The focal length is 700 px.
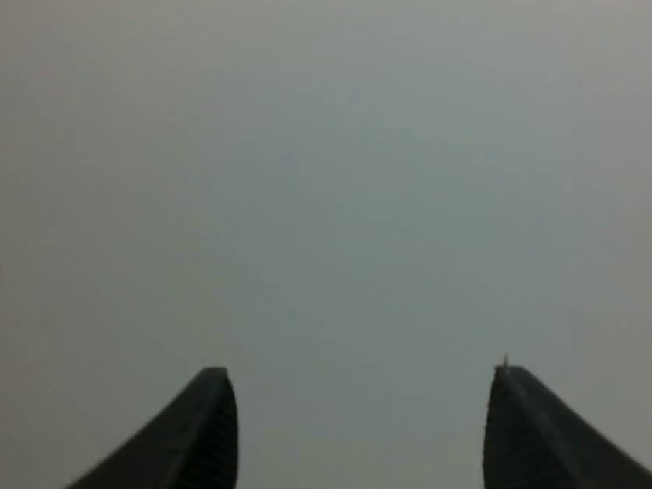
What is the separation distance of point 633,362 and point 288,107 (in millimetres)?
283

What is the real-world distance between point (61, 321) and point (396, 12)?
0.982 feet

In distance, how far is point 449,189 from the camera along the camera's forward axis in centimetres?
47.0

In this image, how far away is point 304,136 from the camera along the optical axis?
1.616 ft

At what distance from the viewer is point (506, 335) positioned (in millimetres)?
417

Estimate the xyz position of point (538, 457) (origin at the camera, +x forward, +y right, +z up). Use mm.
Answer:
(92, 28, -28)

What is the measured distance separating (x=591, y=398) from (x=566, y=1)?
247mm

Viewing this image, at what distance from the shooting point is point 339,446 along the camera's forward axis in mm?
388

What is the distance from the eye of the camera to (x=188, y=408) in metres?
0.100

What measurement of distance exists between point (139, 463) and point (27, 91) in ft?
1.611

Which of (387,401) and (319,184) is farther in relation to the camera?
(319,184)

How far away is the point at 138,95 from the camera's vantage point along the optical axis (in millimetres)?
511

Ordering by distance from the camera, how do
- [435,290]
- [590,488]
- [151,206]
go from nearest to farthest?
[590,488] → [435,290] → [151,206]

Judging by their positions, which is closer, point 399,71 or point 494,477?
point 494,477

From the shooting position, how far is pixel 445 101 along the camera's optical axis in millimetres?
485

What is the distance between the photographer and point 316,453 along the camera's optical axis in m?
0.386

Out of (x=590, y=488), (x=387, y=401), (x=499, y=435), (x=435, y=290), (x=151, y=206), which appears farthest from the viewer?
(x=151, y=206)

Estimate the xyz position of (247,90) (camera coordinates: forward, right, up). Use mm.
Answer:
(504, -56, 110)

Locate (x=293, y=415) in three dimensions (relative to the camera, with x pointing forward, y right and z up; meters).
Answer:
(0.397, -0.018, -0.097)

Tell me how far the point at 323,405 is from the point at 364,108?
21.2 centimetres

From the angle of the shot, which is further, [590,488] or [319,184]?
[319,184]

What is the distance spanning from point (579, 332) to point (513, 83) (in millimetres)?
175

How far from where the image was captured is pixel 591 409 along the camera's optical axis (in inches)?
15.48
